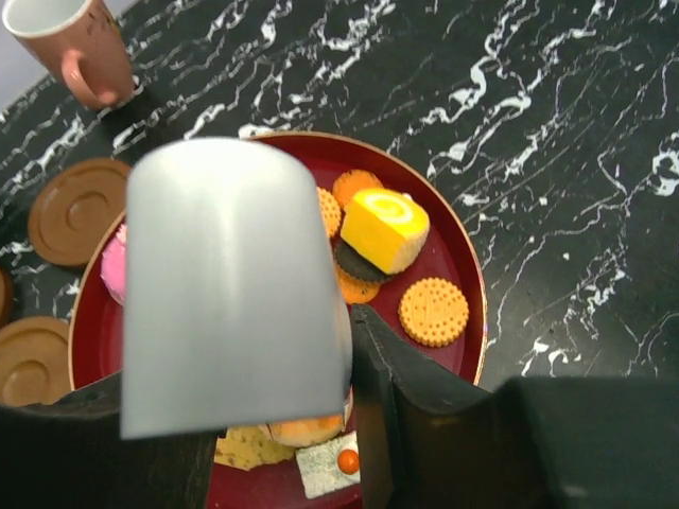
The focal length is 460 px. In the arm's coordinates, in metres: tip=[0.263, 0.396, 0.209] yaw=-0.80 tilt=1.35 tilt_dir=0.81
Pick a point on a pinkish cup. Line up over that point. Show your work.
Pinkish cup: pixel (64, 29)
Spot straight below the gripper: (292, 313)
Offset right in the image ≈ -0.210 m
Offset up in the image ≈ 0.286 m
Image right, in the arm's axes = (cos(yaw), sin(yaw)) = (cos(-0.80), sin(-0.80)) = (0.697, -0.717)
Image up, in the arm's axes = (-sin(yaw), cos(yaw)) = (0.717, 0.697)
Move = offset right * image right + offset up * image up = -0.210 * (0.697, -0.717) + 0.286 * (0.717, 0.697) = (0.059, 0.350) m
New position = tip + move = (0.263, 0.396) + (0.059, 0.350) = (0.322, 0.746) m
Distance to move = sqrt(0.059^2 + 0.350^2) = 0.355 m
Lined up before moving (within 0.02 m)? 0.355 >= 0.02, so no
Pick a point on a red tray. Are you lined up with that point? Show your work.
Red tray: pixel (264, 488)
Spot straight below the gripper: (292, 313)
Offset right in the image ≈ -0.057 m
Offset up in the image ≈ -0.048 m
Image right, in the arm's axes = (cos(yaw), sin(yaw)) = (cos(-0.80), sin(-0.80)) = (0.697, -0.717)
Image up, in the arm's axes = (-sin(yaw), cos(yaw)) = (0.717, 0.697)
Move = offset right * image right + offset up * image up = -0.057 * (0.697, -0.717) + (-0.048) * (0.717, 0.697) = (-0.074, 0.007) m
New position = tip + move = (0.263, 0.396) + (-0.074, 0.007) = (0.189, 0.403) m
Distance to move = sqrt((-0.074)^2 + 0.007^2) = 0.074 m
Lined up (within 0.02 m)? 0.074 >= 0.02, so no
